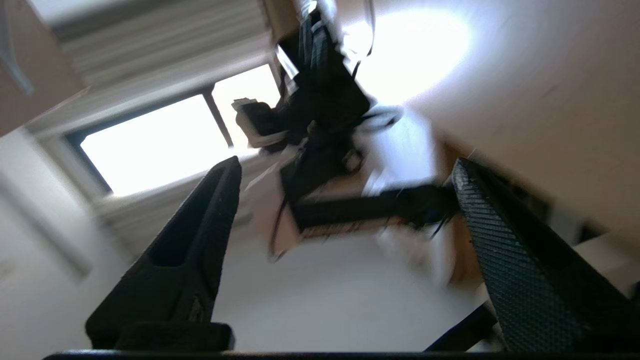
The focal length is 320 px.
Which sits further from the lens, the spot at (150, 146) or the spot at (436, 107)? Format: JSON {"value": "spot at (150, 146)"}
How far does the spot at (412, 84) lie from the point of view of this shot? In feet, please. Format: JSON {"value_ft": 2.4}
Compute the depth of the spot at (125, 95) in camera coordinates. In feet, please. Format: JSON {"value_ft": 7.1}
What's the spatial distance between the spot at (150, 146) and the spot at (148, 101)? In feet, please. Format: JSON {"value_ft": 1.3}
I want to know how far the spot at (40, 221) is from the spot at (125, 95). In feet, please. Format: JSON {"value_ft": 3.1}
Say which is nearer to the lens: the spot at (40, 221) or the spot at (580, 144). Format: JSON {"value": "spot at (580, 144)"}
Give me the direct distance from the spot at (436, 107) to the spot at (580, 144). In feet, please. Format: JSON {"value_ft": 1.1}
